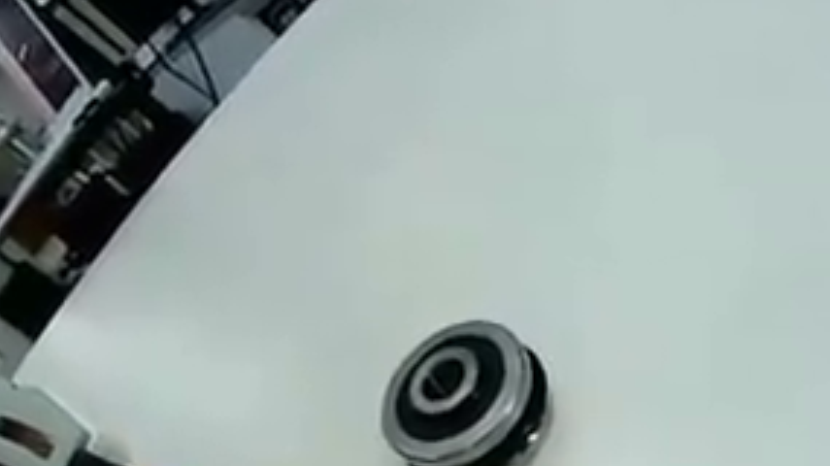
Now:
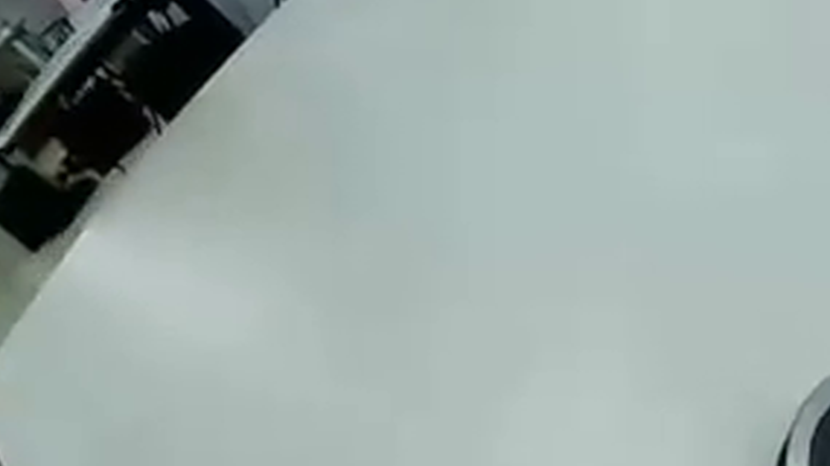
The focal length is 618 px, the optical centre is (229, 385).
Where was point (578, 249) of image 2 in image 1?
[333, 290]
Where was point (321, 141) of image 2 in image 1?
[211, 233]
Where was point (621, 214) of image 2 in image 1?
[366, 259]
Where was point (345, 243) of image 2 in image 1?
[206, 309]
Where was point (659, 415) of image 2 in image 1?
[352, 391]
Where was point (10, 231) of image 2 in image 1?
[15, 325]
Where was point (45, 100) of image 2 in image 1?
[29, 201]
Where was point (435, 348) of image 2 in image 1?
[239, 373]
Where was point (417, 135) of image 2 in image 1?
[266, 222]
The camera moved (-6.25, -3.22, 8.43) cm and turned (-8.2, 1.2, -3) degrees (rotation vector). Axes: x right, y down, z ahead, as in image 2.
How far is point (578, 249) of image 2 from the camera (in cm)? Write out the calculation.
Match in image 1: (333, 290)
Lens distortion: too large to triangulate
Estimated depth ≈ 15.9 cm
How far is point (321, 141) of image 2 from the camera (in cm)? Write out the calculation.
Match in image 1: (211, 233)
Lens distortion: too large to triangulate
Estimated depth ≈ 30.6 cm
